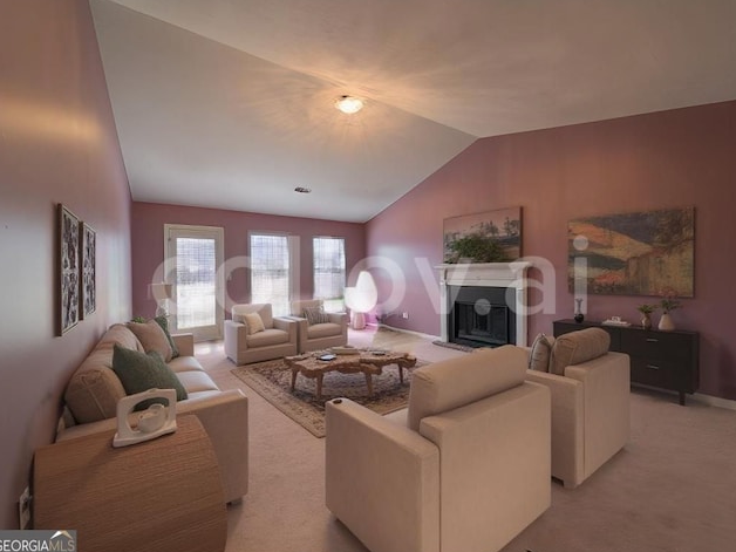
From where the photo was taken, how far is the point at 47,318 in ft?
5.19

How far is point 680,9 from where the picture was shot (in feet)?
7.36

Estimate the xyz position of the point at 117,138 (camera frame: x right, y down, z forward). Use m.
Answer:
(-3.02, -1.65, 4.23)

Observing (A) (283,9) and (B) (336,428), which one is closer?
(B) (336,428)

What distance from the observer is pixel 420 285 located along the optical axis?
7.00m

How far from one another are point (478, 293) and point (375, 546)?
475 centimetres

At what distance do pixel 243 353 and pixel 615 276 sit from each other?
195 inches

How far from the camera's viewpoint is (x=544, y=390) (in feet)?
6.26

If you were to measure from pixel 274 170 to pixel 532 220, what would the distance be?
399 centimetres

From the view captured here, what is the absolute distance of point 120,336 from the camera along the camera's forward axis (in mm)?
2793

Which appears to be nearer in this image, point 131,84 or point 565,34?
point 565,34

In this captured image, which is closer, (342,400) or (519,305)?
(342,400)

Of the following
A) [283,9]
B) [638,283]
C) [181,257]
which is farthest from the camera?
[181,257]

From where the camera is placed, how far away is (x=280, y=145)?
16.1 ft

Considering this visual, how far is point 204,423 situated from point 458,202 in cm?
530

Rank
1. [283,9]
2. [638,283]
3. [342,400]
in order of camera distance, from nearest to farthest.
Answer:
1. [342,400]
2. [283,9]
3. [638,283]

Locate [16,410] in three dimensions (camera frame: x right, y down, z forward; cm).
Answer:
(-123, 47, 123)

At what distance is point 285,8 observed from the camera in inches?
97.5

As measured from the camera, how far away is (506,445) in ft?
5.50

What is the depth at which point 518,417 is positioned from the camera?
1.73 m

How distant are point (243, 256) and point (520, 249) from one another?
16.6 ft

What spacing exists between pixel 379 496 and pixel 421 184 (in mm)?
6036

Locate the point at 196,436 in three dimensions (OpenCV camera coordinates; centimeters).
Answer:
(-75, 70, 153)
